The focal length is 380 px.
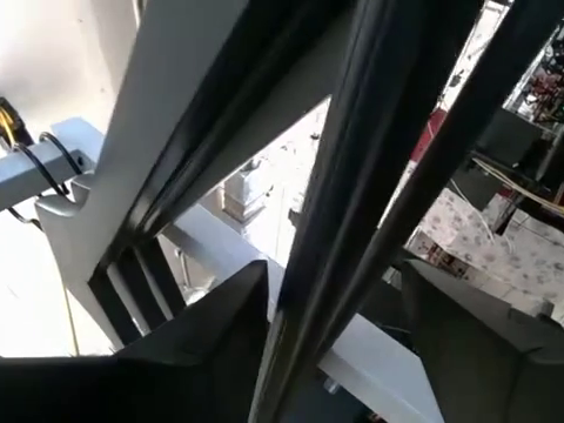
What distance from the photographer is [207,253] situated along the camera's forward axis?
21.3cm

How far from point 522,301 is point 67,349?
3.16 meters

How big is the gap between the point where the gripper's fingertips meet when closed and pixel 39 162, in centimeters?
22.5

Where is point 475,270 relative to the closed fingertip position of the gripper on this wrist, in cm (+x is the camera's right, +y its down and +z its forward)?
(142.4, 42.3, 264.1)

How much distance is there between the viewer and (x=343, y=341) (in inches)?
7.03

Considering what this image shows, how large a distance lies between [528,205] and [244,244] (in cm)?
223.7

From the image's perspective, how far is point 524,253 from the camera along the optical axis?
2.38 m

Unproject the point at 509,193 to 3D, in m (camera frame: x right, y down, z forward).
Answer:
(1.233, -0.099, 1.988)

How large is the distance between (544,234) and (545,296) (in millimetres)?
475

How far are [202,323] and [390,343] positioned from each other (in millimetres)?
138

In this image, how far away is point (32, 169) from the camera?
0.25 metres

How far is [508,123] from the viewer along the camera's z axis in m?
1.80

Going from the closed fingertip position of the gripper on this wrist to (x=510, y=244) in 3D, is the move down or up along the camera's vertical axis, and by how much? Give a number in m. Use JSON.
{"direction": "down", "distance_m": 0.202}

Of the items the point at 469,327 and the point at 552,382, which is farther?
the point at 469,327

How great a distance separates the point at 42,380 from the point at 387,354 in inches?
6.55

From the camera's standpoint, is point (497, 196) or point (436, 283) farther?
point (497, 196)

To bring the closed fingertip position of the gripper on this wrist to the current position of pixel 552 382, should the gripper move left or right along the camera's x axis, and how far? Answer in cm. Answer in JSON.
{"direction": "right", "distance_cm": 2.1}

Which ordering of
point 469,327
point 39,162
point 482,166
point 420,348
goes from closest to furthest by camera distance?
point 469,327, point 420,348, point 39,162, point 482,166

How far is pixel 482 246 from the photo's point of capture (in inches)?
100.35

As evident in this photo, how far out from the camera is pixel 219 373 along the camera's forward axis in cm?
6.1

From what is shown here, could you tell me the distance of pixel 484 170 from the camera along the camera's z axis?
6.421 ft

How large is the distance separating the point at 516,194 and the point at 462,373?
2.22 m

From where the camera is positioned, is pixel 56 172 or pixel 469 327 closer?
pixel 469 327

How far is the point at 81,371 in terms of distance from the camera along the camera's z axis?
0.04 metres

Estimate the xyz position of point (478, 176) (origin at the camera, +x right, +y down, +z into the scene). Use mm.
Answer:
(1086, -191, 2036)

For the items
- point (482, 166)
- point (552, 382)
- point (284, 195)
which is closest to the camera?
point (552, 382)

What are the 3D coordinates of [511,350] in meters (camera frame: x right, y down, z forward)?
(0.037, 0.022, 0.058)
